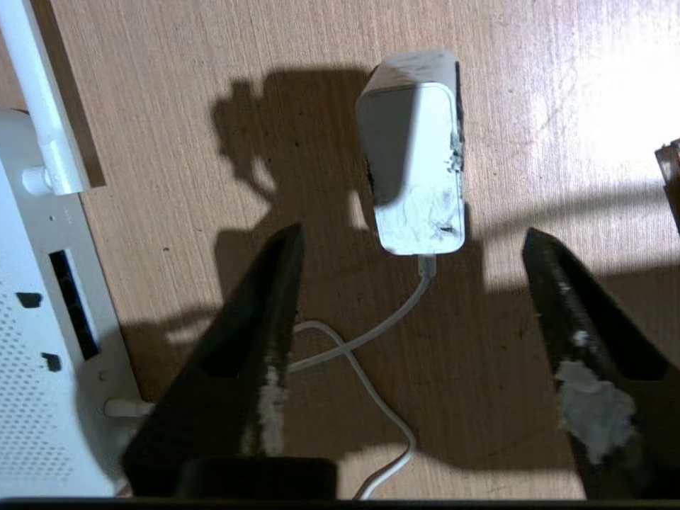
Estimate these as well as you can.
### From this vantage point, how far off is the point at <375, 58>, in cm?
19.2 cm, roughly.

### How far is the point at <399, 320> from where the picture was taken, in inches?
Its depth is about 8.9 in.

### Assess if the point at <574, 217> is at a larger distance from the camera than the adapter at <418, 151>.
yes

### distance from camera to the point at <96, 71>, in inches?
The point at <96, 71> sits about 8.9 in away.

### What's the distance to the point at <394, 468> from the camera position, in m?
Around 0.254 m.

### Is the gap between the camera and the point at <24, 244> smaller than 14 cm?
no

